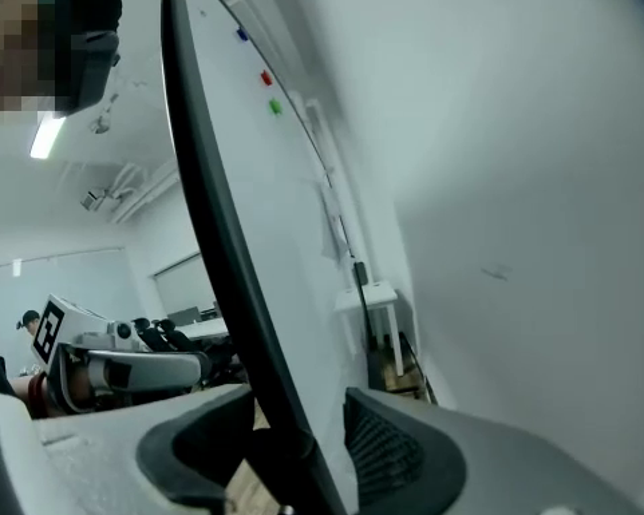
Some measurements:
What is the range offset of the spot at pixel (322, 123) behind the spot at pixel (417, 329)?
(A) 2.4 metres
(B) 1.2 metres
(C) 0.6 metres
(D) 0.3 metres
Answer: C
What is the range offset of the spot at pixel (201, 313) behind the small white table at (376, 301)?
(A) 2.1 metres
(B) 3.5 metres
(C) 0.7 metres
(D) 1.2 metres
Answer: D
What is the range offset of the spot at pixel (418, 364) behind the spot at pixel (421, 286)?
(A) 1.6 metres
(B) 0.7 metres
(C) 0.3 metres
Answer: C
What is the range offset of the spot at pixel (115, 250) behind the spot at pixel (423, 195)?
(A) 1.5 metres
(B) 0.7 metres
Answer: A
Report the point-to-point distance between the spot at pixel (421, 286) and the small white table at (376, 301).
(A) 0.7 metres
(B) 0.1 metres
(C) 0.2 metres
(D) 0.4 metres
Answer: D
